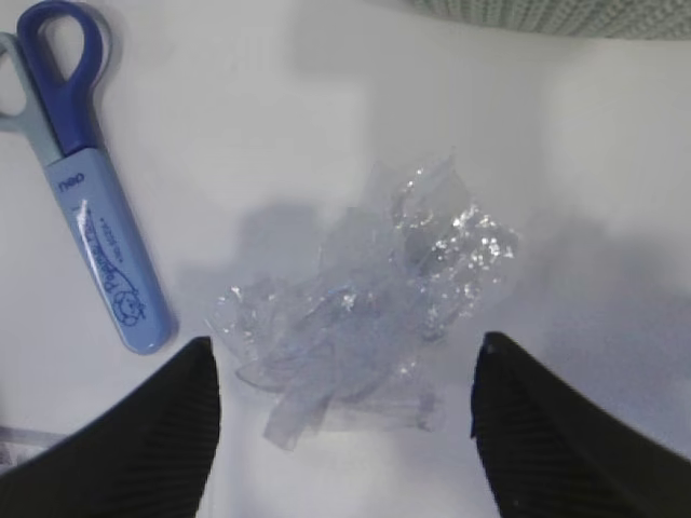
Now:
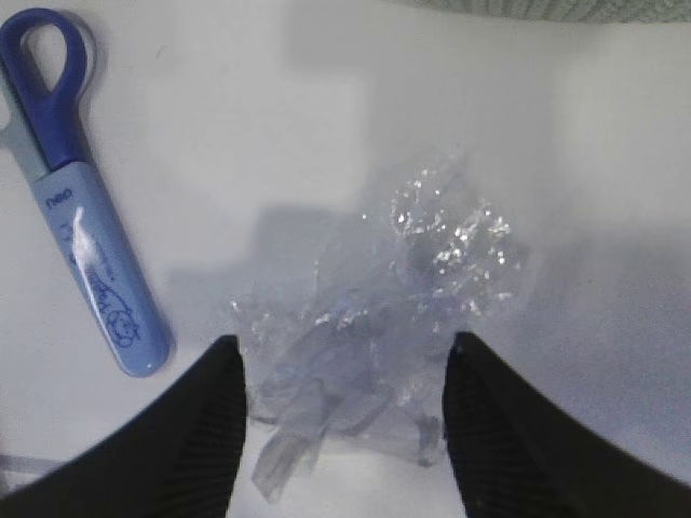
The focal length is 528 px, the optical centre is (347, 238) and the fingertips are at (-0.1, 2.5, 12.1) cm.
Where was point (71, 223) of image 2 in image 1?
[83, 207]
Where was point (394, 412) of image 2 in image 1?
[394, 383]
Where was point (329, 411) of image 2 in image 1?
[331, 383]
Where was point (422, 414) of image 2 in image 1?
[421, 386]
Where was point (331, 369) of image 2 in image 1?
[334, 343]
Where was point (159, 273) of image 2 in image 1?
[165, 258]
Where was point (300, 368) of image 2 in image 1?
[305, 342]
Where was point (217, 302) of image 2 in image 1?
[219, 288]
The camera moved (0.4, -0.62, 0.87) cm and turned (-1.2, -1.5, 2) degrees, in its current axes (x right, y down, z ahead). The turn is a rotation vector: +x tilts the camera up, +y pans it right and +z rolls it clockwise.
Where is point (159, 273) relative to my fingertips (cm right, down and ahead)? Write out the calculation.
Match in image 1: (165, 258)
Lens distortion: small
Without the rotation = (165, 258) rotated by (1.2, 1.5, -2) degrees = (181, 253)
Disparity in x = 181 - 159 = 22 px
Pixels from centre = 181 - 347 = -166 px
Depth = (focal length × move right - pixels from centre × move ahead) / disparity = (528 × 0.4 - (-166) × 0.87) / 22 = (211.2 - (-144.42)) / 22 = 355.62 / 22 = 16.2 cm
Right of the camera = (x - centre x) × depth / focal length = (159 - 347) × 16.2 / 528 = -5.8 cm
Down from the camera = (y - centre y) × depth / focal length = (273 - 238) × 16.2 / 528 = 1.1 cm
From the fingertips = (right, down, depth) - fingertips = (-5.8, 1.1, 16.2) - (-0.1, 2.5, 12.1) = (-5.7, -1.4, 4.1) cm
Would closing now pinch that exact spot? no
